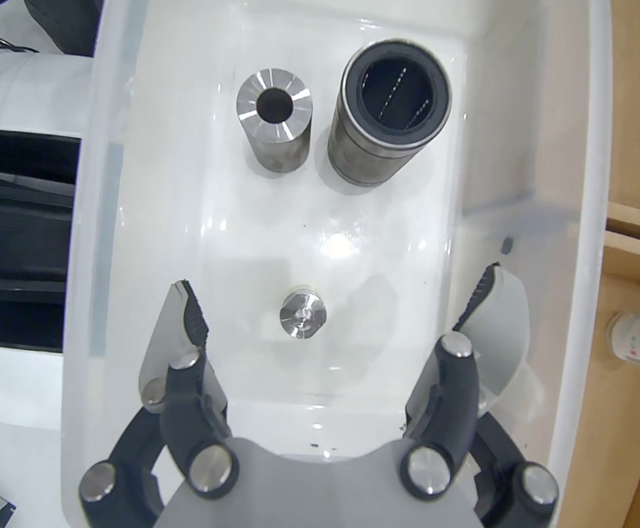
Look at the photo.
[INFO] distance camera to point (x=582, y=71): 11.1 cm
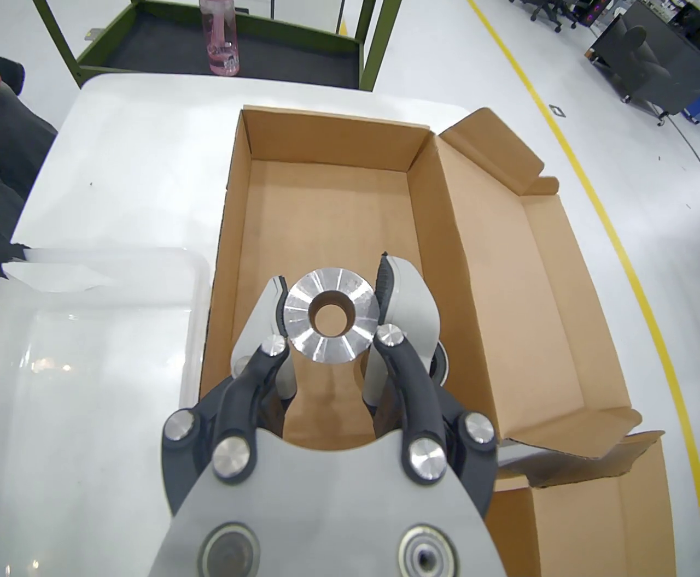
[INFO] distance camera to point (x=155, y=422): 21.6 cm
